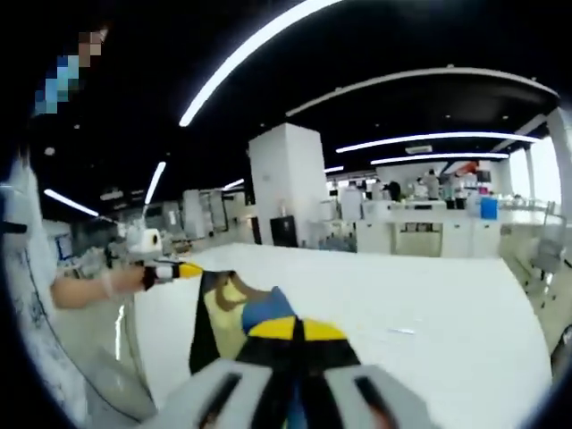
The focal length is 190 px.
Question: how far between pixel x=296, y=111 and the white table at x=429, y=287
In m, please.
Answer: 3.047 m

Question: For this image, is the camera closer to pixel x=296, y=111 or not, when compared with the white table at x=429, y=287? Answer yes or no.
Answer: no

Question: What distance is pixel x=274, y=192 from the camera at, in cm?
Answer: 313.7 cm

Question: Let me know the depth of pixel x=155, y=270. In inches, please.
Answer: 12.1 in

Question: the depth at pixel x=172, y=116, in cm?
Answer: 209.8 cm

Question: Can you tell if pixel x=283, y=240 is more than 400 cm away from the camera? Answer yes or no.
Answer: no

